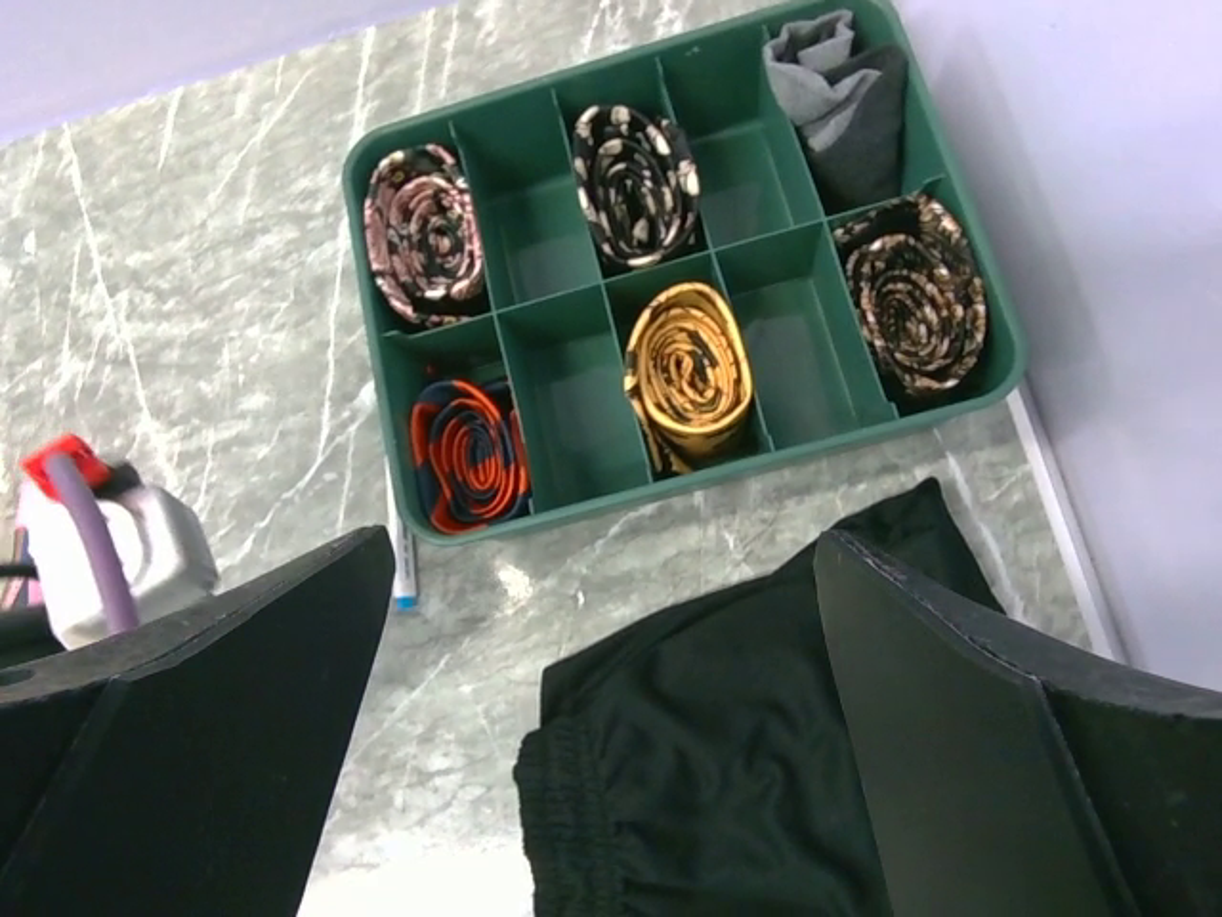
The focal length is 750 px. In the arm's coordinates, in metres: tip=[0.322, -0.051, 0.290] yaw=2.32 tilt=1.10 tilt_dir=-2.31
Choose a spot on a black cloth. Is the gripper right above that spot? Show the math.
Black cloth: pixel (690, 784)
Where the gripper would land: (696, 597)
Error right in the picture ≈ -0.003 m
Error up in the picture ≈ -0.093 m
Picture right, in the arm's axes = (cos(yaw), sin(yaw)) = (cos(2.32), sin(2.32)) = (-0.681, 0.732)
Picture up, in the arm's axes = (-sin(yaw), cos(yaw)) = (-0.732, -0.681)
Move = error right × picture right + error up × picture up = -0.003 × (-0.681, 0.732) + (-0.093) × (-0.732, -0.681) = (0.070, 0.061) m
Target = tip + move = (0.322, -0.051) + (0.070, 0.061) = (0.392, 0.010) m
Distance to move = √(0.070² + 0.061²) = 0.093 m
Lined up (within 0.02 m)? 0.093 ≥ 0.02, so no
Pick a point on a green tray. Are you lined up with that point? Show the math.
Green tray: pixel (558, 325)
Where the gripper would land: (696, 597)
Error right in the picture ≈ -0.075 m
Error up in the picture ≈ 0.152 m
Picture right, in the arm's axes = (cos(yaw), sin(yaw)) = (cos(2.32), sin(2.32)) = (-0.681, 0.732)
Picture up, in the arm's axes = (-sin(yaw), cos(yaw)) = (-0.732, -0.681)
Move = error right × picture right + error up × picture up = -0.075 × (-0.681, 0.732) + 0.152 × (-0.732, -0.681) = (-0.060, -0.158) m
Target = tip + move = (0.322, -0.051) + (-0.060, -0.158) = (0.262, -0.209) m
Distance to move = √((-0.060)² + (-0.158)²) = 0.169 m
Lined up (within 0.02 m)? 0.169 ≥ 0.02, so no
